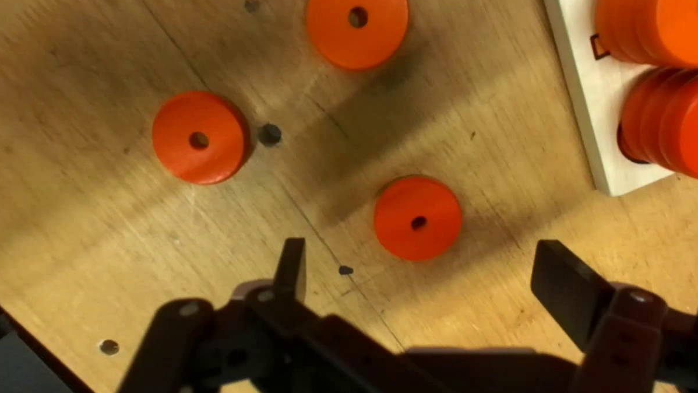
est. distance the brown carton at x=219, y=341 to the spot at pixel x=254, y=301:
Not in the image.
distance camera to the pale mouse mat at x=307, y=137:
Not found.
the wooden board at x=584, y=95 distance from viewpoint:
6.4 inches.
wooden table pixel:
x=229, y=229
